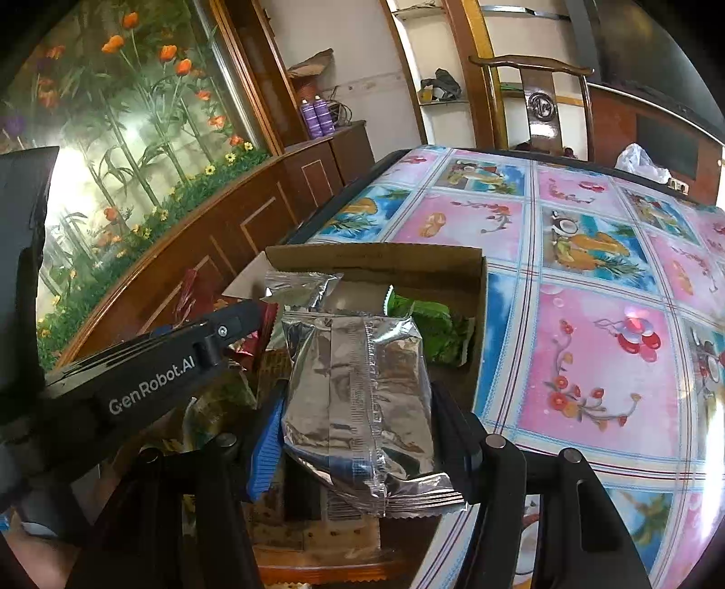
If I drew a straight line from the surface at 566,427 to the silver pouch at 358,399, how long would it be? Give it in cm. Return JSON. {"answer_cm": 12.2}
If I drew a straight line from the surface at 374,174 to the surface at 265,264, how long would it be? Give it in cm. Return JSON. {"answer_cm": 27.5}
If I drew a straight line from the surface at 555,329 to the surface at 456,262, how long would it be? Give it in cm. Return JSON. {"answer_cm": 8.7}
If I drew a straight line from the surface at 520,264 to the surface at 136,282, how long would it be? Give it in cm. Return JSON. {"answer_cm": 94.1}
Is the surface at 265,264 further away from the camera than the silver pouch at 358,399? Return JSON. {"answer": true}
